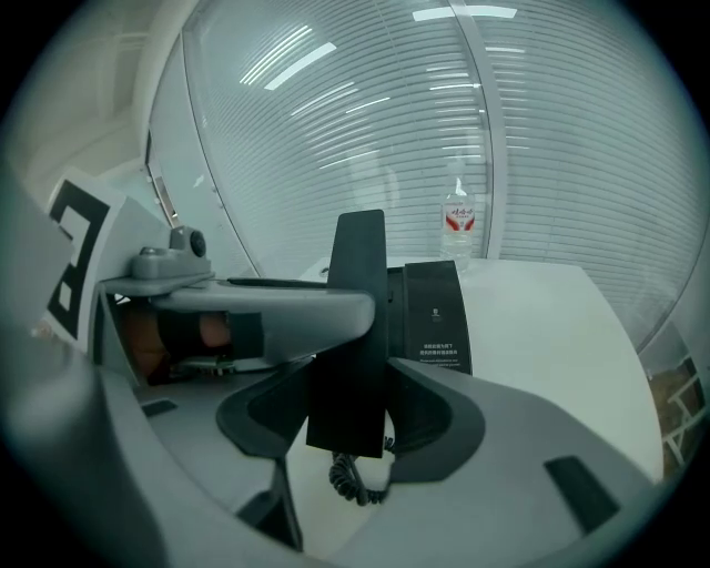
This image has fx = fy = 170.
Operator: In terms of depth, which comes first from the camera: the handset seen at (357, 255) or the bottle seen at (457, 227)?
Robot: handset
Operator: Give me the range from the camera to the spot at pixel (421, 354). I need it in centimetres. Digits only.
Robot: 16.8
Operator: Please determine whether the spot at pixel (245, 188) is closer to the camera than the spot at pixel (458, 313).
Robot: No.
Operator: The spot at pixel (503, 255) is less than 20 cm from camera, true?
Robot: No.
